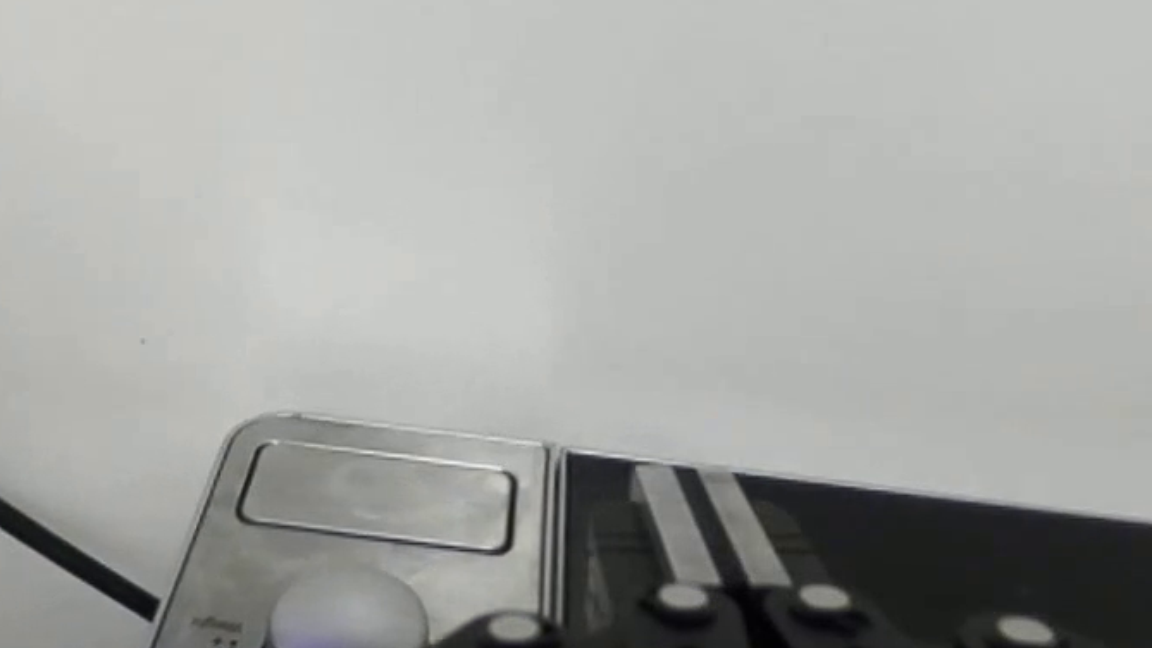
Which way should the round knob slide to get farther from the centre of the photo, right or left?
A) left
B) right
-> A
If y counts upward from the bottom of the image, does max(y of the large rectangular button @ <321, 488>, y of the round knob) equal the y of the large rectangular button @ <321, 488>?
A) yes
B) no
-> A
